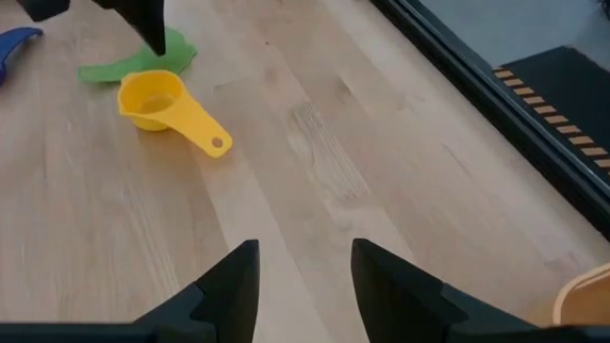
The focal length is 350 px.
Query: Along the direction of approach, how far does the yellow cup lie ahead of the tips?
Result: about 27 centimeters
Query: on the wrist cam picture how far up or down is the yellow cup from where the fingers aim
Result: 2 centimeters up
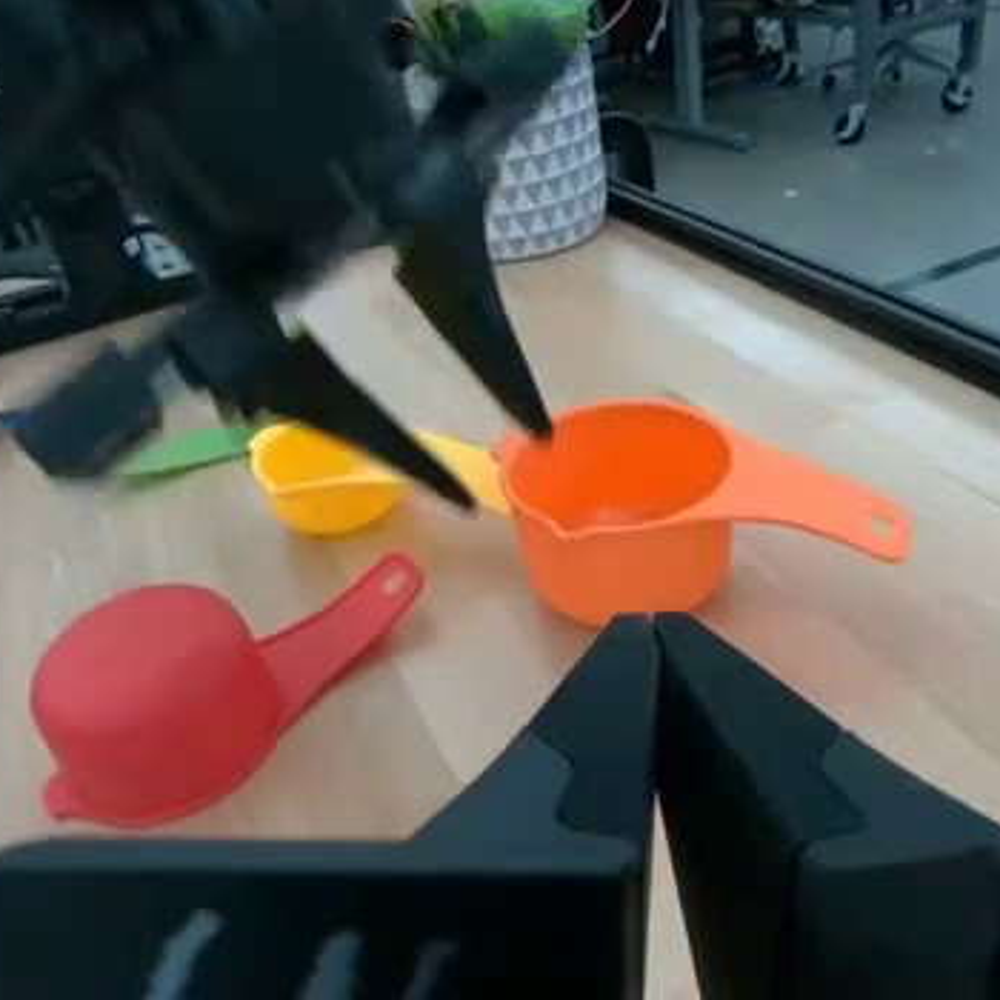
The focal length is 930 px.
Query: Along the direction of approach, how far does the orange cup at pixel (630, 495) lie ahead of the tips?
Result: about 24 centimeters
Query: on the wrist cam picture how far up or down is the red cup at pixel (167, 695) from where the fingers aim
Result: 10 centimeters down
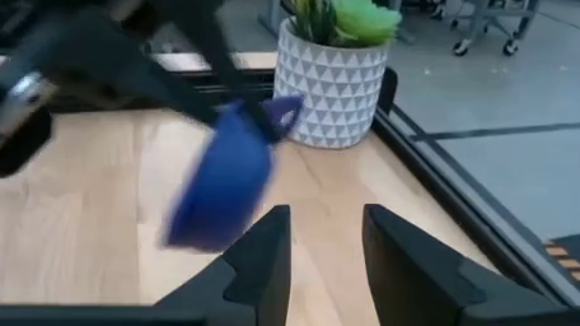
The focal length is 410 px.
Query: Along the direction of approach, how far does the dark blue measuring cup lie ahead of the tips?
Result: about 2 centimeters
